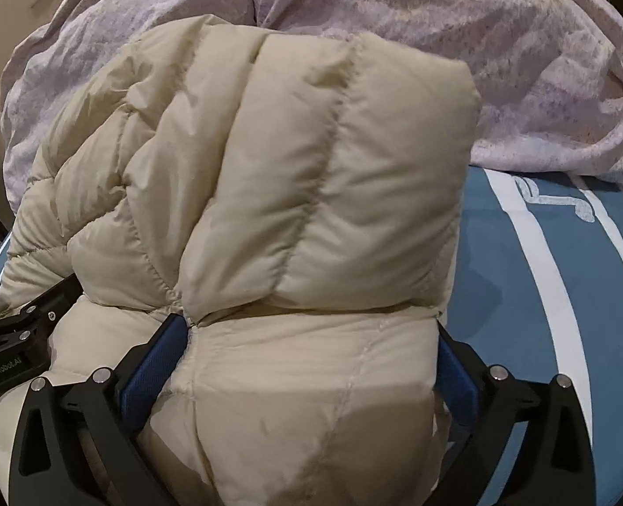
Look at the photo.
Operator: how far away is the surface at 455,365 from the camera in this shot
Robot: ~7.5 cm
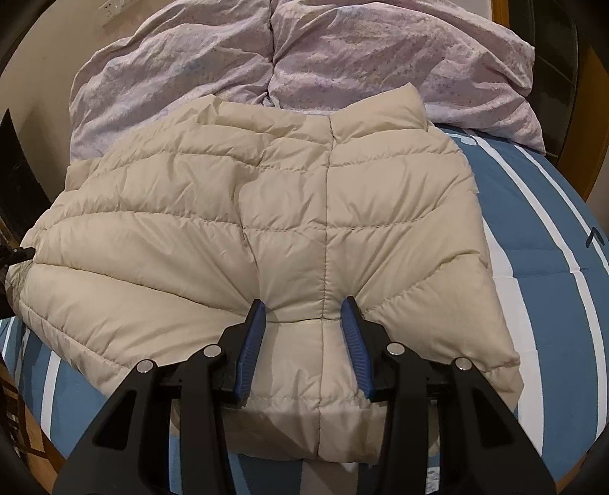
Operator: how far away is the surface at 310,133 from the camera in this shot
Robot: ~16.1 cm
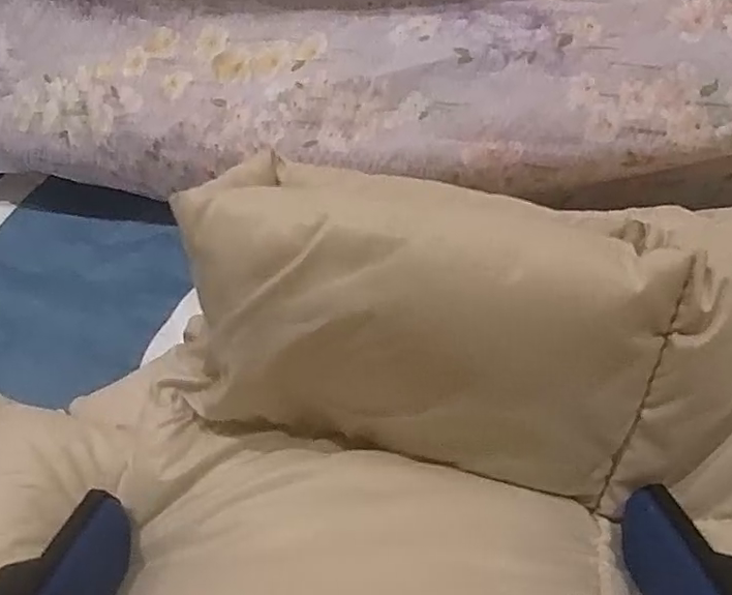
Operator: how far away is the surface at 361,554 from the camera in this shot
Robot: ~10.2 cm
